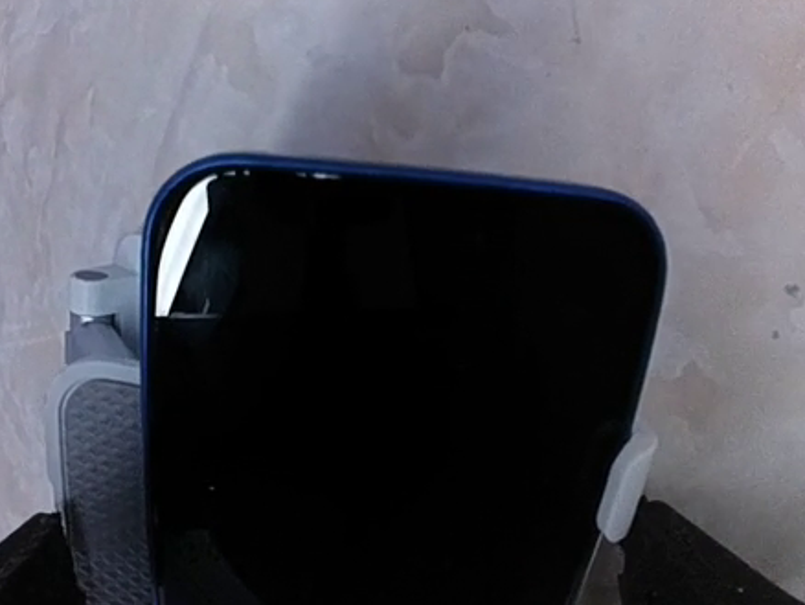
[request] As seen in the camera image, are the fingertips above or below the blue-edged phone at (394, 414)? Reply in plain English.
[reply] In the camera image, the fingertips are below the blue-edged phone at (394, 414).
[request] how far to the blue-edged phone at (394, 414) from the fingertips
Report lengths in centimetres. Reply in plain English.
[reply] I estimate 2.9 cm.
